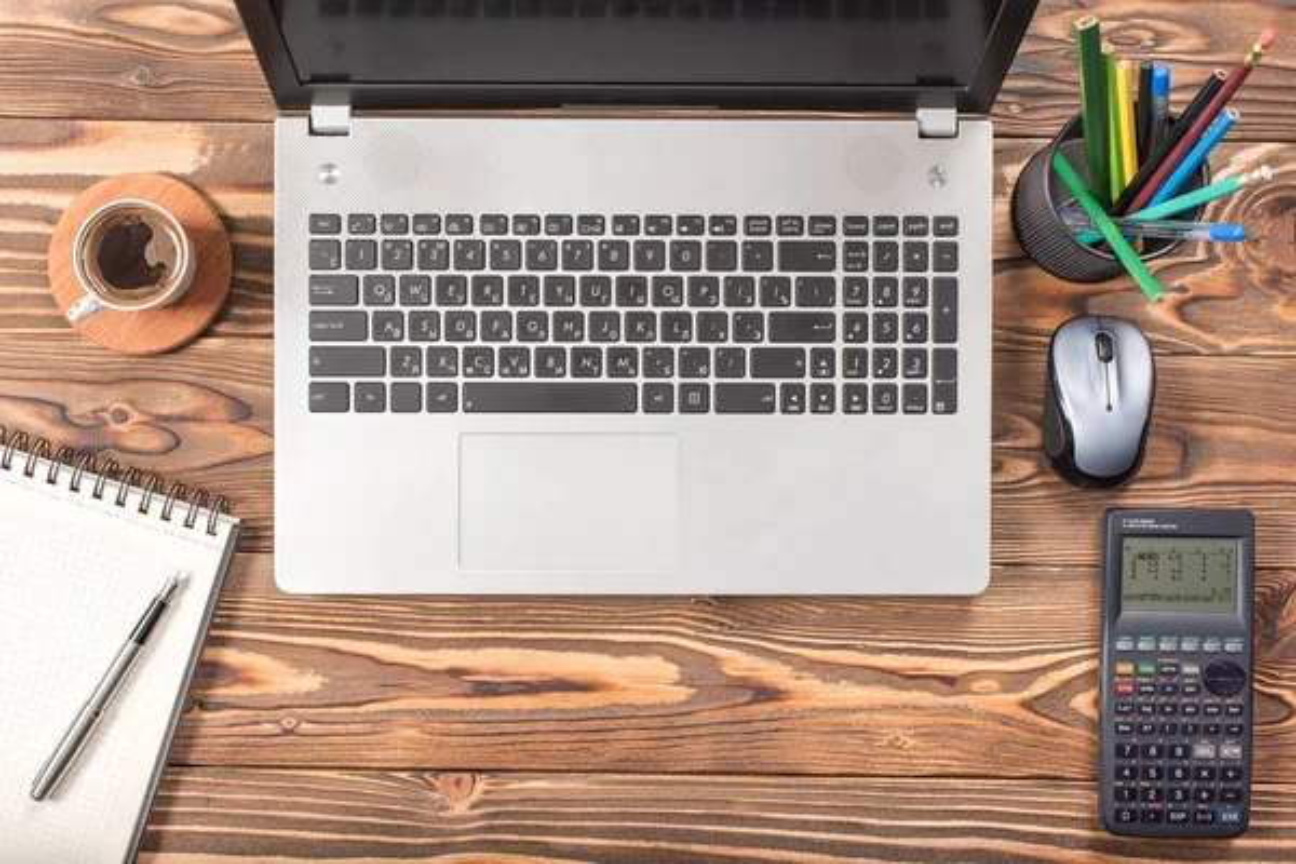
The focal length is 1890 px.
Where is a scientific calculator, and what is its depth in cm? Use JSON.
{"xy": [1178, 670], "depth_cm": 100.7}
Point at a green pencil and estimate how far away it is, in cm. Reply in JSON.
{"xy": [1094, 106], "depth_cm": 93.6}
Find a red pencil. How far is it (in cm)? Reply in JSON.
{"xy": [1204, 119], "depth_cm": 92.3}
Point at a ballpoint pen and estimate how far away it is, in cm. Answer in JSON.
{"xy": [102, 694], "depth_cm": 100.3}
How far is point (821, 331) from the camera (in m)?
0.99
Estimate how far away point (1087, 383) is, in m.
0.98
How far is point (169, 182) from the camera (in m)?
1.01
